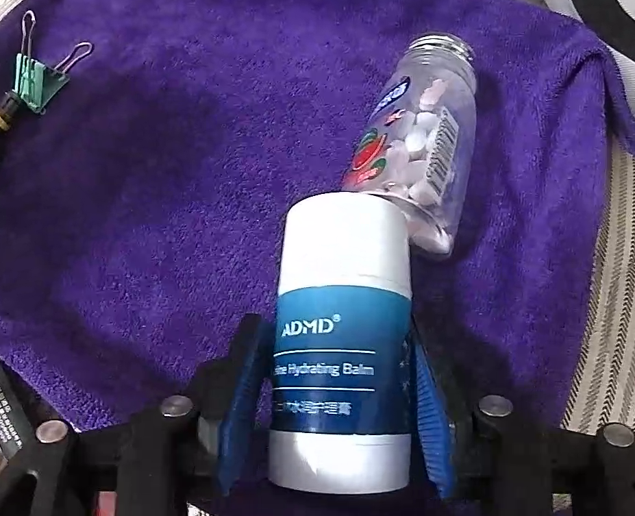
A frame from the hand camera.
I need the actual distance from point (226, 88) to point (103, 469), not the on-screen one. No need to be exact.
approx. 16 centimetres
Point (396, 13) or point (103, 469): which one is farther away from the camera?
point (396, 13)
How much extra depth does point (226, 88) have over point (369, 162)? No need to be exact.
approx. 6 centimetres
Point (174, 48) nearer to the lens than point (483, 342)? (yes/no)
no
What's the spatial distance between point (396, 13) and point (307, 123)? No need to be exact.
approx. 7 centimetres
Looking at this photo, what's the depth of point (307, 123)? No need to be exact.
approx. 16 centimetres
